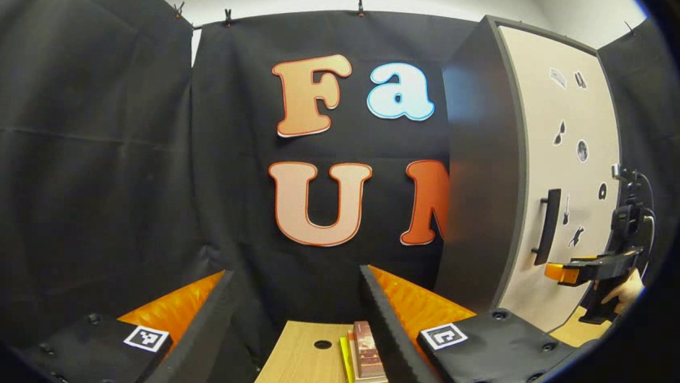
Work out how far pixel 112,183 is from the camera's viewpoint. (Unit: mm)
440 mm

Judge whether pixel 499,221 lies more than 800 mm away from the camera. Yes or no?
no

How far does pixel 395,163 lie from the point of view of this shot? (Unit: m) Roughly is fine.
0.83 m

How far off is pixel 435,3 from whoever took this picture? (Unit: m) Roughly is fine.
1.06 m

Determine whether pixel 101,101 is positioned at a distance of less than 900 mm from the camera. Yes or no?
yes

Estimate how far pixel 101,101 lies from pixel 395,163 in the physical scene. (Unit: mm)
878 mm

